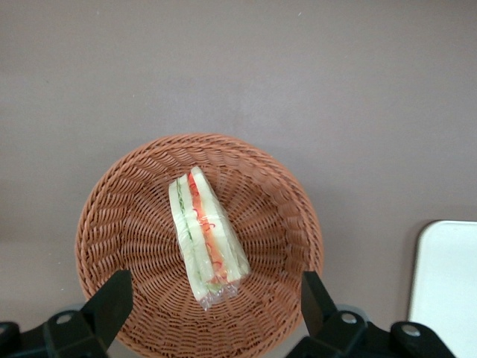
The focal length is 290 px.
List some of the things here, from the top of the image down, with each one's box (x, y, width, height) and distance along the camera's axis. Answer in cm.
1. brown wicker basket: [76, 134, 247, 224], 38.1 cm
2. wrapped sandwich: [169, 167, 81, 143], 27.5 cm
3. white tray: [408, 221, 69, 137], 40.4 cm

